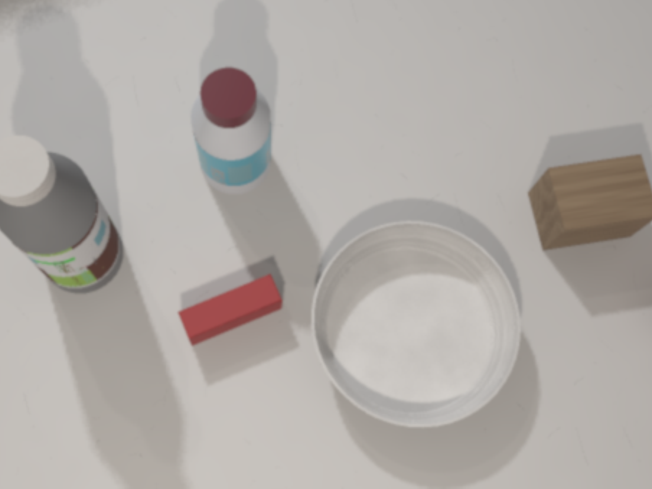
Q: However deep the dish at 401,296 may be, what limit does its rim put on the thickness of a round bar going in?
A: around 115 mm
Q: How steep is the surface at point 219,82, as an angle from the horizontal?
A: around 0°
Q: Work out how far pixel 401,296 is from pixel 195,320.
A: around 125 mm
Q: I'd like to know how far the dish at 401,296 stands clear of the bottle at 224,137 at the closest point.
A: around 69 mm
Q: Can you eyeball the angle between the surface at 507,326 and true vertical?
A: around 18°
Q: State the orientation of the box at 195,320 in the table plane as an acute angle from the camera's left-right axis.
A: around 24°
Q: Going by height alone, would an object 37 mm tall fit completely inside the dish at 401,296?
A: no
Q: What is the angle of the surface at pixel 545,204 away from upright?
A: around 0°
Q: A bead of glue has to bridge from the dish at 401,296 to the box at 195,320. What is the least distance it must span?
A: around 18 mm
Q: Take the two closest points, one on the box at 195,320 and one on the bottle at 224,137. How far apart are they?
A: around 60 mm
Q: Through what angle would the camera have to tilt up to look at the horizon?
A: around 73°
